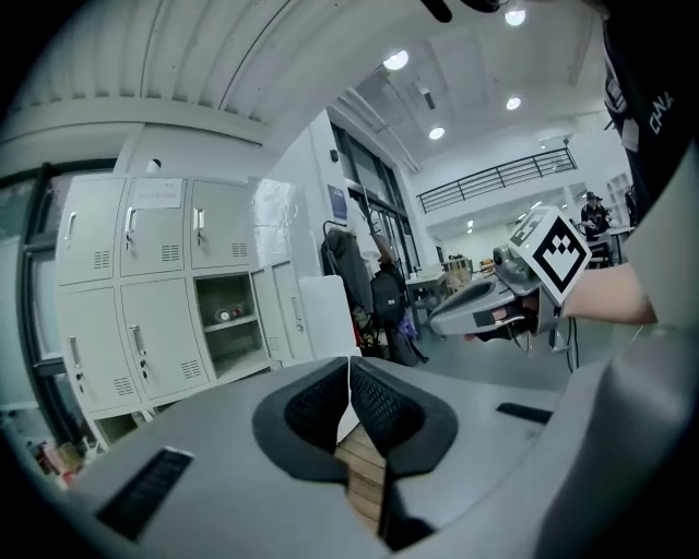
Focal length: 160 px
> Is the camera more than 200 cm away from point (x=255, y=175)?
Nope.
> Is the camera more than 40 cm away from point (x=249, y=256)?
Yep.
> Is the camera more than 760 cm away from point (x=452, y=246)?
Nope.
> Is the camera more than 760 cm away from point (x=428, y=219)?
Nope.
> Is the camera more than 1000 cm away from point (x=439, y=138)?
Nope.
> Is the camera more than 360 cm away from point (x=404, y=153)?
Yep.
